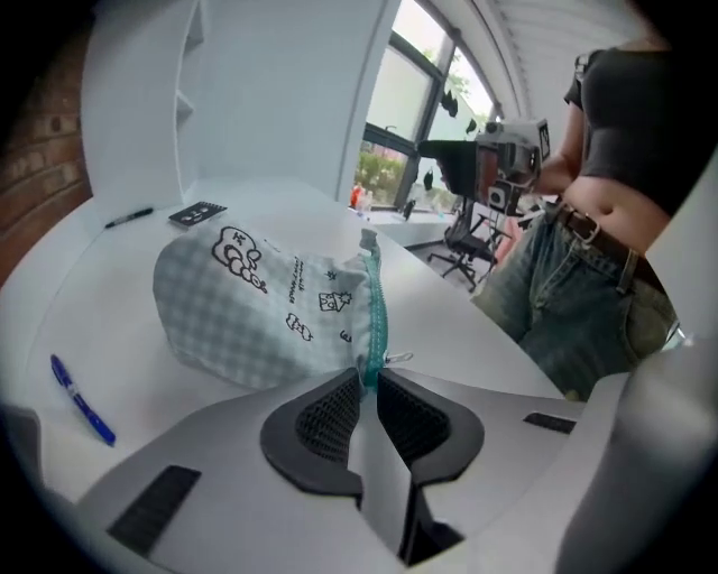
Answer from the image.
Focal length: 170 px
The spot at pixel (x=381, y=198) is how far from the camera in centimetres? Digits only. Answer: 171.8
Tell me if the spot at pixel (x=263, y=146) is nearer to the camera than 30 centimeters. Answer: No.
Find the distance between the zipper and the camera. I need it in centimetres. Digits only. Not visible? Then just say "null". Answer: 13.6
